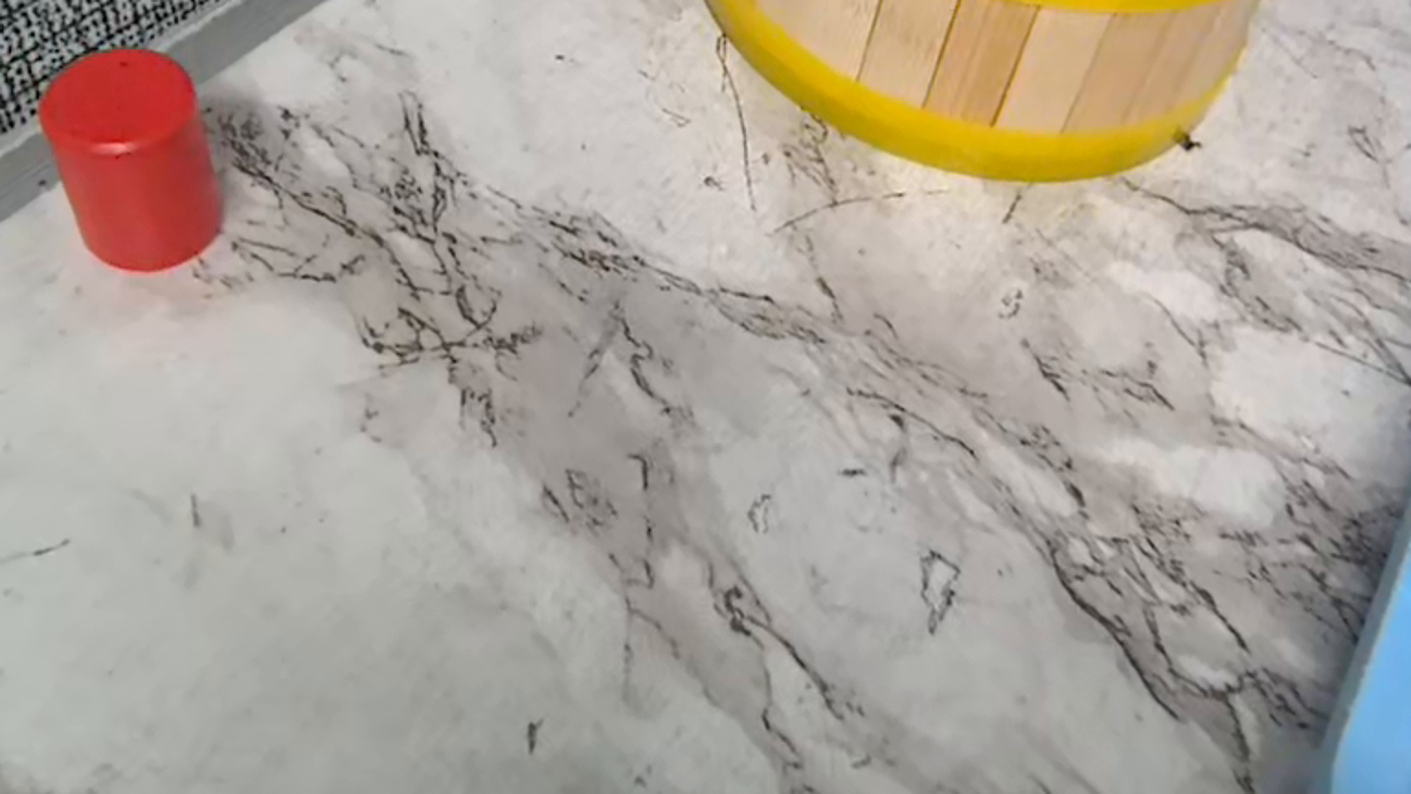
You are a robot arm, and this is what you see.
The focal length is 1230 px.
Suppose another picture is butted against this photo's left edge. Is the red cup nearer that shared border than the opposite edge?
A) no B) yes
B)
Comparing the red cup with the yellow steamer basket @ <991, 50>, is it an error to call the red cup the smaller one?
A) yes B) no
B)
When carrying the yellow steamer basket @ <991, 50> past obstacles, does the arm need more clearance than with the red cup?
A) no B) yes
B)
